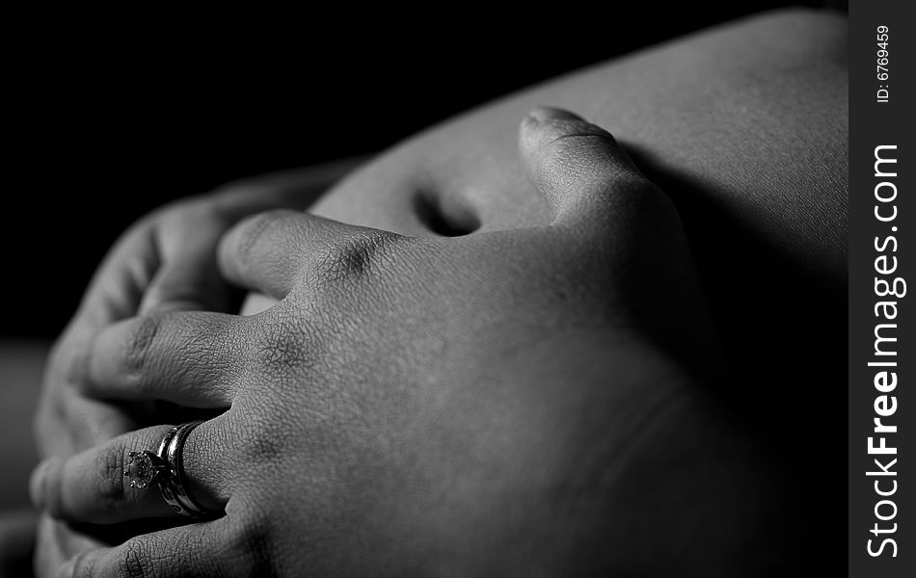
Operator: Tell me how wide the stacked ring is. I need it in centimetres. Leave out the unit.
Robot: 1.8
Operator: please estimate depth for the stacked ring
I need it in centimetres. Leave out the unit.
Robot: 26.6
